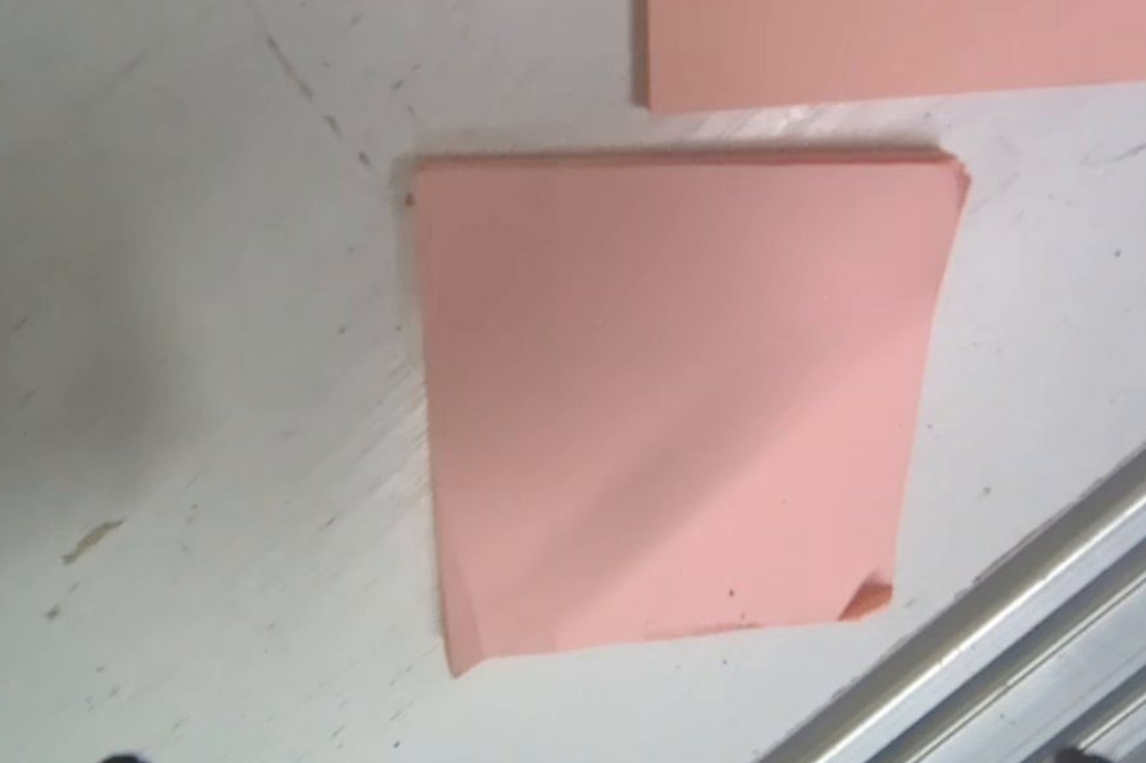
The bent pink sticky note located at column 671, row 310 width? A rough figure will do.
Somewhere near 8 centimeters.

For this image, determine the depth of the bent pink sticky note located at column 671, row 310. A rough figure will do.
Roughly 13 centimeters from the viewpoint.

